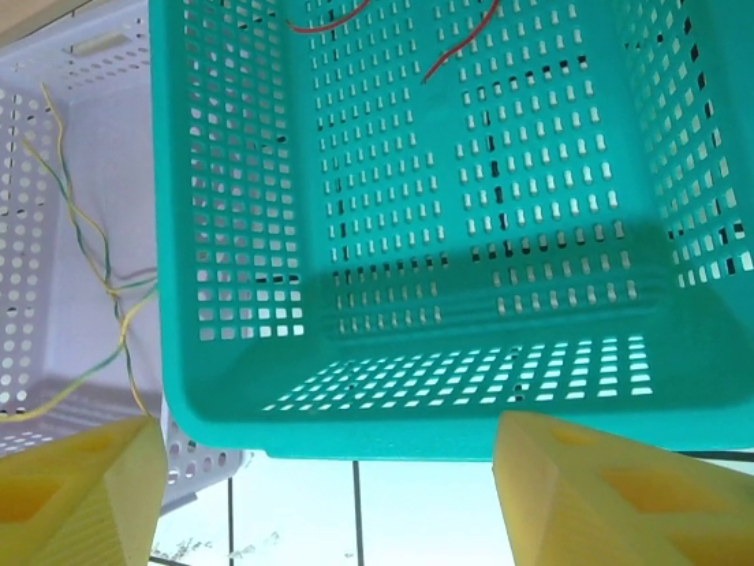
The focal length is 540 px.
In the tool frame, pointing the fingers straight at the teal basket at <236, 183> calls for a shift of 5.1 cm to the left and 4.0 cm down.
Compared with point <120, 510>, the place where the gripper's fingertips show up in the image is higher.
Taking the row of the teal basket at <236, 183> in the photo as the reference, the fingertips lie below it.
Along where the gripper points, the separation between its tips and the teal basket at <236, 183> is 23.7 cm.
